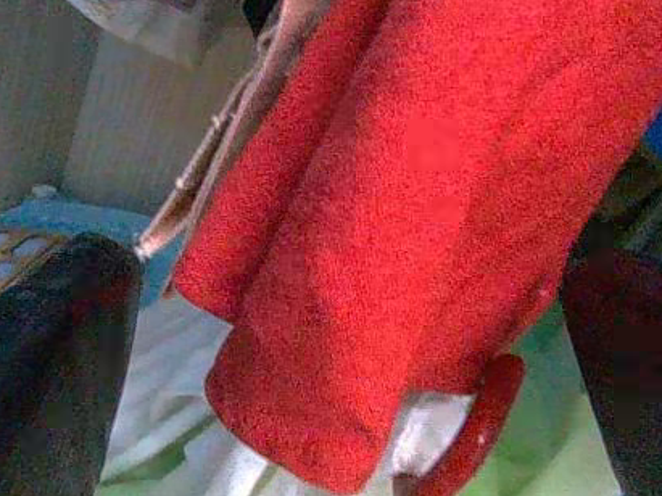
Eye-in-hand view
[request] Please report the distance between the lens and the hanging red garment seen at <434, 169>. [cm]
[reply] 8.1 cm
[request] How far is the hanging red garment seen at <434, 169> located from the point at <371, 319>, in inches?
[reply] 0.8 in
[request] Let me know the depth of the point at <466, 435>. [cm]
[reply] 11.3 cm
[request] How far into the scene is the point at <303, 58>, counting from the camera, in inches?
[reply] 3.8 in
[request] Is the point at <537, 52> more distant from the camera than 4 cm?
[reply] Yes
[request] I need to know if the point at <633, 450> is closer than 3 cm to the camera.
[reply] No
